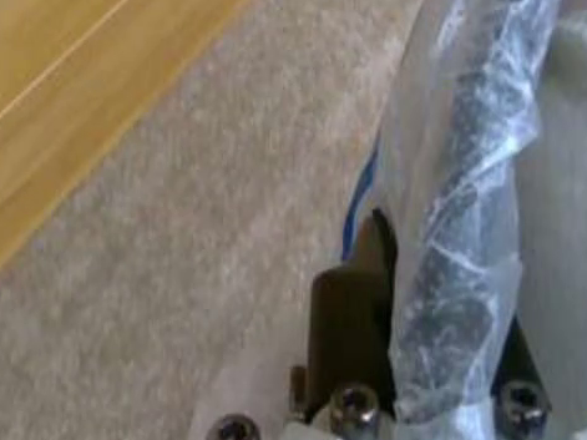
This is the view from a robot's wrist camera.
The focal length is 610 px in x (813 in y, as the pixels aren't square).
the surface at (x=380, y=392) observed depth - 4.3 inches
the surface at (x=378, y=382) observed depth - 4.3 inches
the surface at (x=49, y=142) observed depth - 15.2 inches
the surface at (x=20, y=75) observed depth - 13.9 inches
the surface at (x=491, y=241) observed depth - 4.1 inches
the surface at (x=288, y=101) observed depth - 19.2 inches
